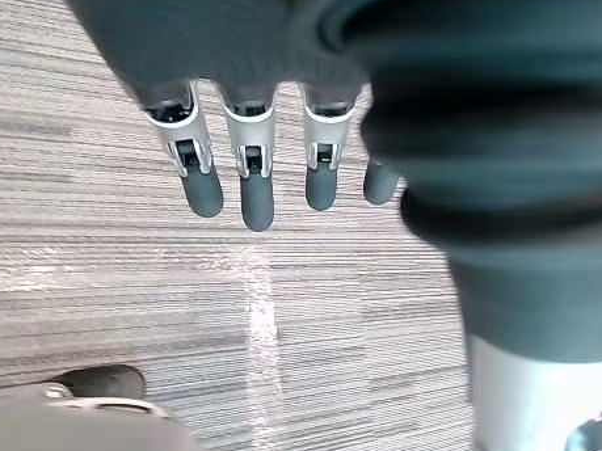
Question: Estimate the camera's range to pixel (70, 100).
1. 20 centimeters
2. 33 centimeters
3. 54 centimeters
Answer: 3.

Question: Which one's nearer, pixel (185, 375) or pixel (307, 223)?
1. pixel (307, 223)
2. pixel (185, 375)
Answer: 2.

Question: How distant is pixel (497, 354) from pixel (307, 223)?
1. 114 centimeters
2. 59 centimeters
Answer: 2.

